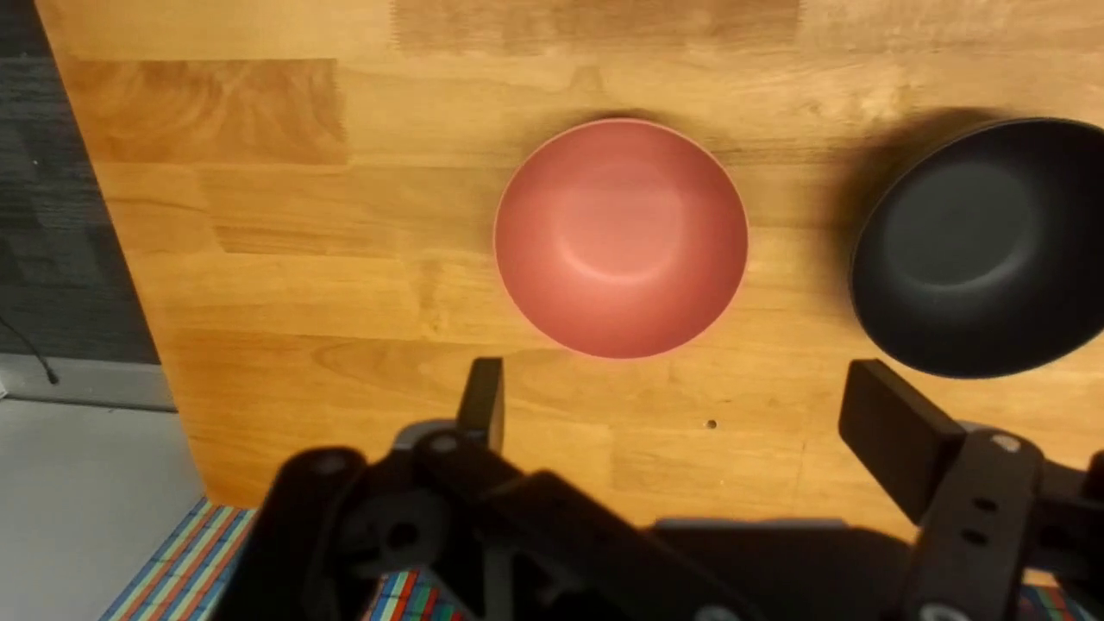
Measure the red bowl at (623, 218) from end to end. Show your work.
Real size ≈ 17.3 cm
Endpoints: (510, 294), (732, 183)
Apparent size = √((732 − 510)² + (294 − 183)²) = 248 px
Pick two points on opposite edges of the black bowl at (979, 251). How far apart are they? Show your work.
Real size ≈ 17.0 cm
Endpoints: (977, 129), (977, 377)
Apparent size = 377 − 129 = 248 px
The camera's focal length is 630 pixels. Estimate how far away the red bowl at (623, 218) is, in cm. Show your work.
Depth = focal length × real size ÷ apparent size = 630 × 17.3 ÷ 248 = 43.9 cm
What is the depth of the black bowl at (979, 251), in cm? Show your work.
Depth = focal length × real size ÷ apparent size = 630 × 17.0 ÷ 248 = 43.2 cm
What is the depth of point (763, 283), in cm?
49.3
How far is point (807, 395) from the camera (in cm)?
53.3
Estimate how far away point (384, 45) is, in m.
0.45
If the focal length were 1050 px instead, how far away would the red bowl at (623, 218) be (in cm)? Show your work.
Depth = focal length × real size ÷ apparent size = 1050 × 17.3 ÷ 248 = 73.2 cm
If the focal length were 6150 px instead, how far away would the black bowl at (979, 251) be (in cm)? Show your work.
Depth = focal length × real size ÷ apparent size = 6150 × 17.0 ÷ 248 = 421.6 cm
